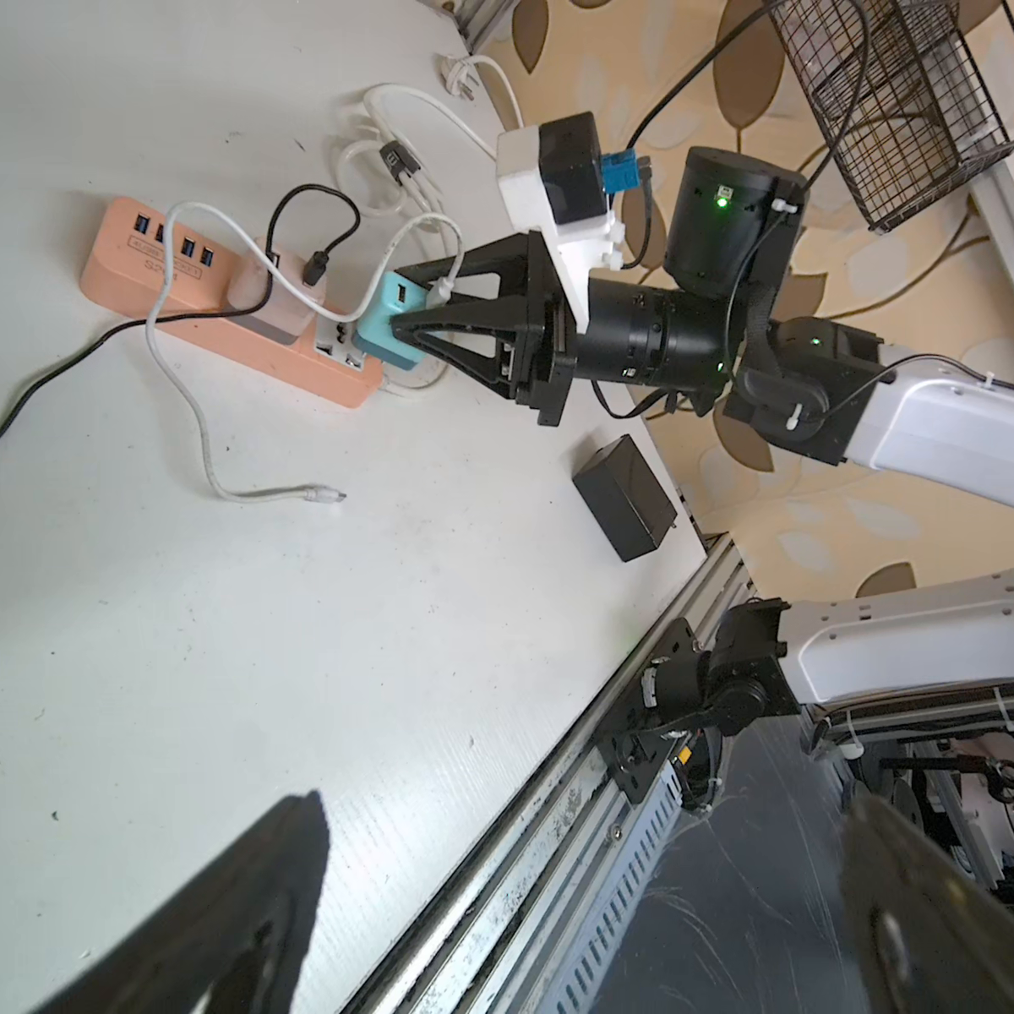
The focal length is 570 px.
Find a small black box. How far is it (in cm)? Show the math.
Pixel: (622, 491)
Edge pixels: (597, 452), (656, 547)
Apparent size = sqrt((656 - 597)**2 + (547 - 452)**2) = 112 px
True size ~ 10.6 cm
Depth = focal length * true size / apparent size = 570 * 10.6 / 112 = 53.9 cm
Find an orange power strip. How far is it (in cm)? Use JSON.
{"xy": [121, 280], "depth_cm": 29.5}
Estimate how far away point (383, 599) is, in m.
0.37
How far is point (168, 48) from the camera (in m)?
0.39
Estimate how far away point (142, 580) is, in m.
0.28
